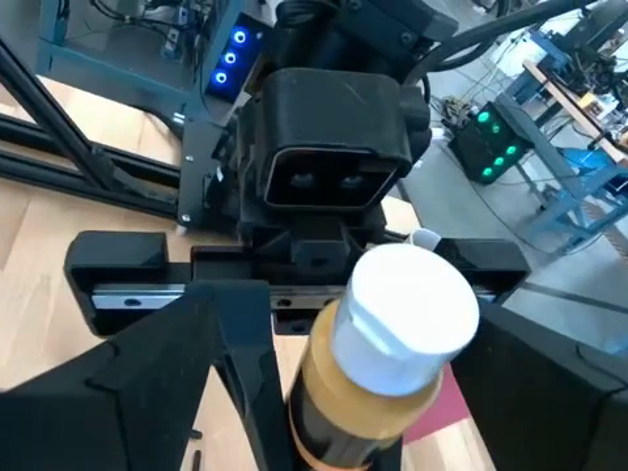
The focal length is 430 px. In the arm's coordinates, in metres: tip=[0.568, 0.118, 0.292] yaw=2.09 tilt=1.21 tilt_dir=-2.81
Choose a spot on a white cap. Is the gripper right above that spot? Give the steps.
White cap: pixel (407, 321)
Spot straight below the gripper: (262, 379)
Gap right in the picture ≈ 0.000 m
Gap up in the picture ≈ -0.021 m (measured in the arm's xy plane; from this camera angle, the point appears above the landing spot)
Picture right, in the arm's axes = (cos(yaw), sin(yaw)) = (cos(2.09), sin(2.09)) = (-0.496, 0.868)
Picture up, in the arm's axes = (-sin(yaw), cos(yaw)) = (-0.868, -0.496)
Move = gap right · picture right + gap up · picture up = 0.000 · (-0.496, 0.868) + (-0.021) · (-0.868, -0.496) = (0.018, 0.010) m
Target = tip + move = (0.568, 0.118) + (0.018, 0.010) = (0.586, 0.128) m
Distance to move = √(0.018² + 0.010²) = 0.021 m
Lined up (within 0.02 m)? 0.021 ≥ 0.02, so no
